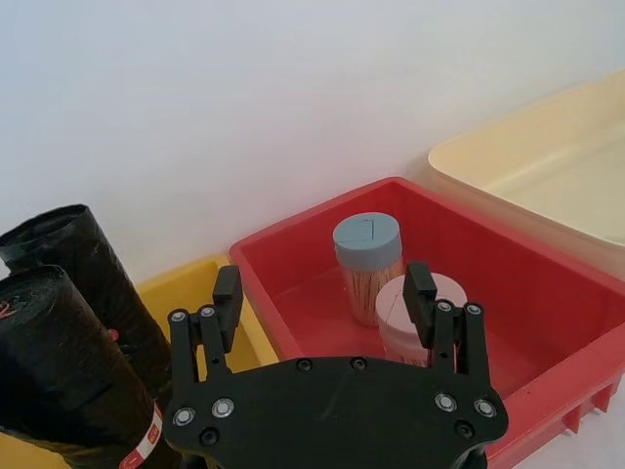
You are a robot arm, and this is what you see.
[request] Would you say the red-and-white label seen at (149, 436) is behind the spot at (135, 22), depth-wise, from the camera's view? Return a boolean.
[reply] false
[request] Depth to the spot at (54, 96), please. Report lengths in cm.
[reply] 27 cm
[request] In three-dimensional space, how far apart are the spot at (326, 327) and the spot at (54, 96)? Report lengths in cm.
[reply] 26 cm
[request] depth check: the spot at (183, 77) beyond the spot at (494, 44)? Return a boolean.
[reply] false
[request] Report the depth value at the spot at (132, 234). Report lengths in cm.
[reply] 31 cm
[request] Camera-to-spot at (140, 138) range? Report lengths in cm.
[reply] 29 cm
